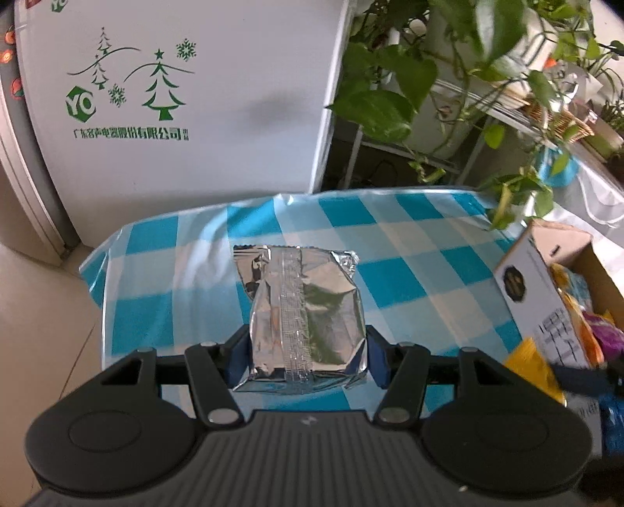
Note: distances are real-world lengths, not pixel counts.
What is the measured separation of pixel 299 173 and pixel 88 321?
508mm

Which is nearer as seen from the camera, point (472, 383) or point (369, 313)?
point (472, 383)

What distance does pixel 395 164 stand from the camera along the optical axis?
2.445ft

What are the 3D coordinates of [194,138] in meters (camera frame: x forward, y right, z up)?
(0.298, -0.134, 0.143)

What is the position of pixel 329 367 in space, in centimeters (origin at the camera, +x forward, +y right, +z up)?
(11.9, 0.9, -4.5)

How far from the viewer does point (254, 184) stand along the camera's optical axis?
0.339 m

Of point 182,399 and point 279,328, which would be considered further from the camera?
point 182,399

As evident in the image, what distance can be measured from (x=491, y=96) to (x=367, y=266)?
0.235m

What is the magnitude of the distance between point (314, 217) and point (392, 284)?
0.374 feet

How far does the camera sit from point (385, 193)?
373 mm

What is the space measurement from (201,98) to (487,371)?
327 millimetres

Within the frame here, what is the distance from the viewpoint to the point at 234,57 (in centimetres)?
22.2

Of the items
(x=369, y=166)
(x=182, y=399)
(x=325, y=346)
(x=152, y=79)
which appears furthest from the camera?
(x=369, y=166)

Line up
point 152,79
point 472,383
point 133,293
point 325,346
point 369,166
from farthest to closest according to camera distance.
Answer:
1. point 369,166
2. point 152,79
3. point 133,293
4. point 325,346
5. point 472,383

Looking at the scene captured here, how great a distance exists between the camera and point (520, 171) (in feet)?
1.021

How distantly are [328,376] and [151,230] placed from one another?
251 mm

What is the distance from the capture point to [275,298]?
14.5 cm

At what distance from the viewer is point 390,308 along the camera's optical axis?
243 millimetres

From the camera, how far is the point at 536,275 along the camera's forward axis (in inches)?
8.49

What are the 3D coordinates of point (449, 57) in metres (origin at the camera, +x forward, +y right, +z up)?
(0.259, 0.171, 0.249)

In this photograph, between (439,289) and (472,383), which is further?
(439,289)

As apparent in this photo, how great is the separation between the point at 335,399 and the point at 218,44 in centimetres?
32.2

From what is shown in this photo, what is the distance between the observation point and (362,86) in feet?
0.951
